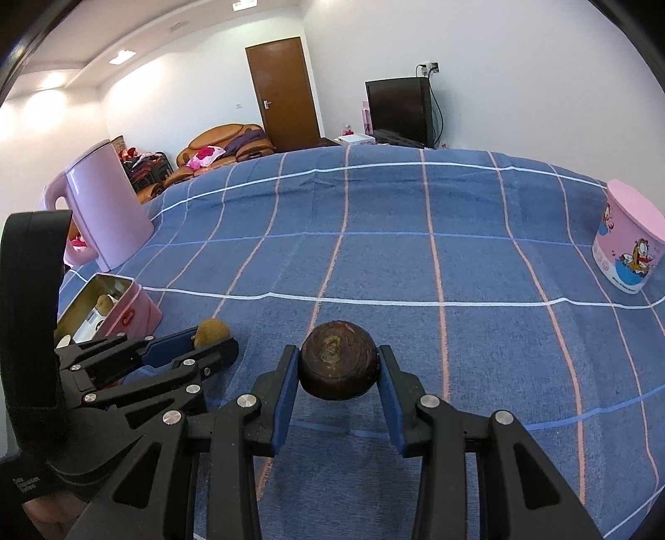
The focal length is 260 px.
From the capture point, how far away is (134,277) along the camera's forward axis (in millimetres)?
275

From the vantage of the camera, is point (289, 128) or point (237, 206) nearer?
point (237, 206)

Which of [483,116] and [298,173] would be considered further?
[483,116]

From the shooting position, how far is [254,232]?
0.934 feet

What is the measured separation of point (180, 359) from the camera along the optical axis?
0.121 meters

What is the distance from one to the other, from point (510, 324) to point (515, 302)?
2.3 centimetres

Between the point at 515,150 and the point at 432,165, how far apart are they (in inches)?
40.23

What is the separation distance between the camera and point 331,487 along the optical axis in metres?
0.096

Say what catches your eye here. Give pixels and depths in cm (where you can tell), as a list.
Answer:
- dark brown round fruit [339,364]: 10.6 cm
- tan fruit [212,332]: 15.6 cm
- pink kettle [108,208]
- pink cartoon cup [630,241]
- tin box [133,314]: 17.3 cm

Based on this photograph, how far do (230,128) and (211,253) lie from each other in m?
3.775

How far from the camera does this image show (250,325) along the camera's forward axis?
0.182m

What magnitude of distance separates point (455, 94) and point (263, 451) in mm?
1577

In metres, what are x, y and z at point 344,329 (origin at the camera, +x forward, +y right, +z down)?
(0.114, 0.004, 0.019)

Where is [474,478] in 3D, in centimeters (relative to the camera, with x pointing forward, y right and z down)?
(8.2, 6.7, 9.2)

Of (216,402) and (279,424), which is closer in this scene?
(279,424)

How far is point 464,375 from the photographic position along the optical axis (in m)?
0.127

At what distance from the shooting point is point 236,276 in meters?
0.231

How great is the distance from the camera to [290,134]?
361.6 cm
